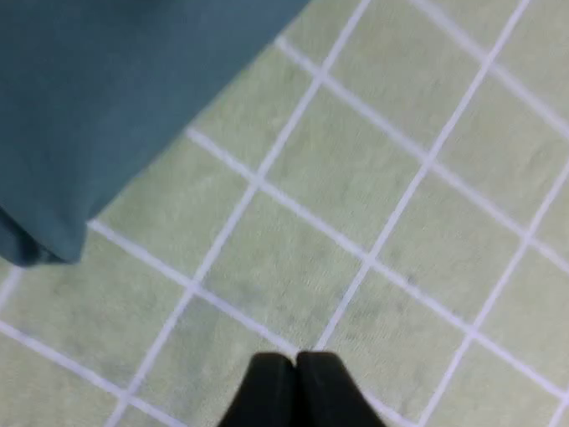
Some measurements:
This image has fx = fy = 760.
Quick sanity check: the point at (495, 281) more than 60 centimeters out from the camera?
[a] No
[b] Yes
a
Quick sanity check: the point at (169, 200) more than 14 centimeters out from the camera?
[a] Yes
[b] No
a
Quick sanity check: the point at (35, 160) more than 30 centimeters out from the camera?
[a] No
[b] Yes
a
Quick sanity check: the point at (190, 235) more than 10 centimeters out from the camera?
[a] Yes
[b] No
a
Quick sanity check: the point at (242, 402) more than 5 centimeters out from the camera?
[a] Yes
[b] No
a
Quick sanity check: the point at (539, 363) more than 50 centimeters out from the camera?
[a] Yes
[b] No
b
